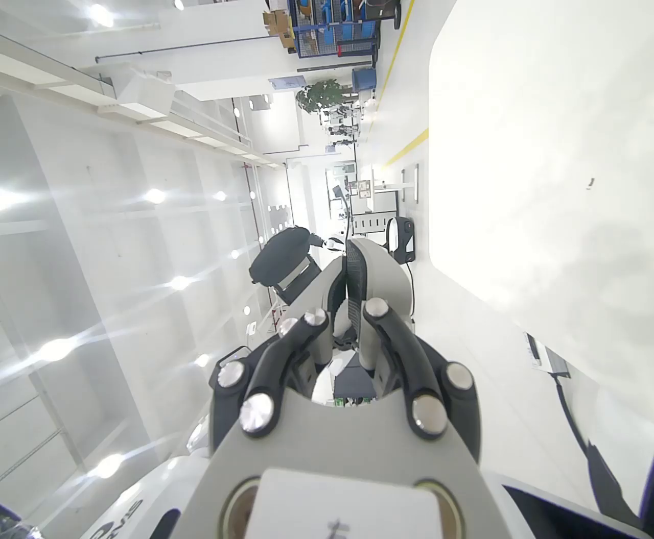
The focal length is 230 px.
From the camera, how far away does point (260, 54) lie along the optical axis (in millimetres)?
3837

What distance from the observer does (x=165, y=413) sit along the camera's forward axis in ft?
12.910

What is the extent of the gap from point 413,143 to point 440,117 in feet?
8.121

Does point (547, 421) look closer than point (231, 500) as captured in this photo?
No

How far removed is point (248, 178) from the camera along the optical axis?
7.266 meters

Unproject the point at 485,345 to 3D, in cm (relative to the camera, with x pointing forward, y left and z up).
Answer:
(170.0, -103.8, -70.3)

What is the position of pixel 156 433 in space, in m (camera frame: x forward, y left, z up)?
(3.749, 3.138, -2.993)

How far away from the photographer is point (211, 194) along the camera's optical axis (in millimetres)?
5674

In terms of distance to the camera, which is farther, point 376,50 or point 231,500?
point 376,50

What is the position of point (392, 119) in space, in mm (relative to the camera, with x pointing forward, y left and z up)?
(3576, -720, 2091)

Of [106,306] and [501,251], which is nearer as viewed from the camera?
[501,251]

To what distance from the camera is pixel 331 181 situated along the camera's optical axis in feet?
23.041

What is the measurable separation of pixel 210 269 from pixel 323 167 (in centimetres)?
424.7

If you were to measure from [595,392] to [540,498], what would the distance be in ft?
2.760

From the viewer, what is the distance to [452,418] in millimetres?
62

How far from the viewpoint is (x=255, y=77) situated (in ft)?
12.990

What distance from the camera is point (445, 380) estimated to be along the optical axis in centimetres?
6.9

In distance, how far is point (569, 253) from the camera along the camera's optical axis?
26.4cm

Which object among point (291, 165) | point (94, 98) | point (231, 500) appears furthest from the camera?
point (291, 165)

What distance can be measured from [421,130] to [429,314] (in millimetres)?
2184

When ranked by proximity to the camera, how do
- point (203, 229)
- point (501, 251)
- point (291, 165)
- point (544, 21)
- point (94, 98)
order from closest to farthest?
point (544, 21), point (501, 251), point (94, 98), point (203, 229), point (291, 165)

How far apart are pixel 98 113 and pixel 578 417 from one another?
20.495 ft

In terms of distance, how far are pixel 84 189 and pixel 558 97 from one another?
5.123m
